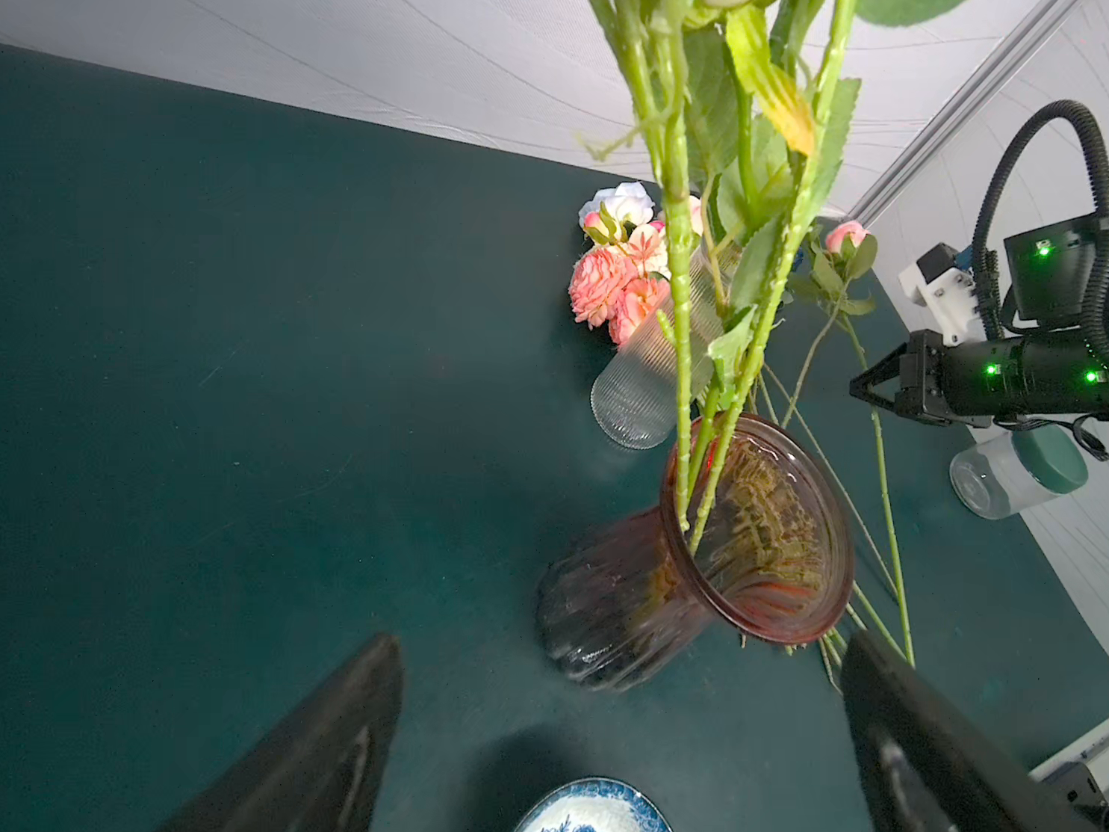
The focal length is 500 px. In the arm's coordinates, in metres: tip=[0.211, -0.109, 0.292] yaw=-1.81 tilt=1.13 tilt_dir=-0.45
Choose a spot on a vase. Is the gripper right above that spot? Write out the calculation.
Vase: at (631, 596)
Going straight down, the gripper lands at: (441, 736)
Gap right in the image ≈ 0.073 m
Gap up in the image ≈ 0.055 m
Image right, in the arm's axes = (cos(yaw), sin(yaw)) = (cos(-1.81), sin(-1.81)) = (-0.237, -0.972)
Image up, in the arm's axes = (-sin(yaw), cos(yaw)) = (0.972, -0.237)
Move = gap right × image right + gap up × image up = 0.073 × (-0.237, -0.972) + 0.055 × (0.972, -0.237) = (0.036, -0.084) m
Target = tip + move = (0.211, -0.109) + (0.036, -0.084) = (0.247, -0.193) m
Distance to move = √(0.036² + (-0.084)²) = 0.091 m
Lined up (within 0.02 m)? 0.091 ≥ 0.02, so no
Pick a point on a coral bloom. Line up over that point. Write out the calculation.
Coral bloom: at (601, 270)
Going straight down, the gripper lands at: (441, 736)
Gap right in the image ≈ 0.070 m
Gap up in the image ≈ 0.339 m
Image right, in the arm's axes = (cos(yaw), sin(yaw)) = (cos(-1.81), sin(-1.81)) = (-0.237, -0.972)
Image up, in the arm's axes = (-sin(yaw), cos(yaw)) = (0.972, -0.237)
Move = gap right × image right + gap up × image up = 0.070 × (-0.237, -0.972) + 0.339 × (0.972, -0.237) = (0.313, -0.148) m
Target = tip + move = (0.211, -0.109) + (0.313, -0.148) = (0.524, -0.257) m
Distance to move = √(0.313² + (-0.148)²) = 0.346 m
Already lined up (within 0.02 m)? 0.346 ≥ 0.02, so no
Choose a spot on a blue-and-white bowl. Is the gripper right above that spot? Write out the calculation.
Blue-and-white bowl: at (591, 812)
Going straight down, the gripper lands at: (441, 736)
Gap right in the image ≈ 0.088 m
Gap up in the image ≈ -0.035 m
Image right, in the arm's axes = (cos(yaw), sin(yaw)) = (cos(-1.81), sin(-1.81)) = (-0.237, -0.972)
Image up, in the arm's axes = (-sin(yaw), cos(yaw)) = (0.972, -0.237)
Move = gap right × image right + gap up × image up = 0.088 × (-0.237, -0.972) + (-0.035) × (0.972, -0.237) = (-0.055, -0.077) m
Target = tip + move = (0.211, -0.109) + (-0.055, -0.077) = (0.156, -0.186) m
Distance to move = √((-0.055)² + (-0.077)²) = 0.095 m
Lined up (within 0.02 m)? 0.095 ≥ 0.02, so no
